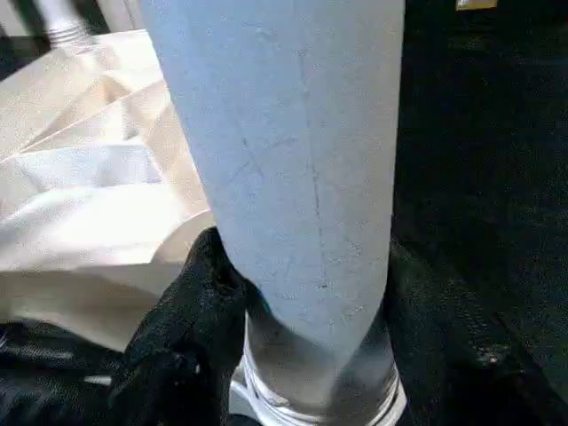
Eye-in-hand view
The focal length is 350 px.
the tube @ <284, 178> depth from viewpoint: 6.1 cm
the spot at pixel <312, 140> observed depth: 5.7 cm
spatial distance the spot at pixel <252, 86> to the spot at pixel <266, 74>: 0.3 cm
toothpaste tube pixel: not found
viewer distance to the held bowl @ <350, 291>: not in frame
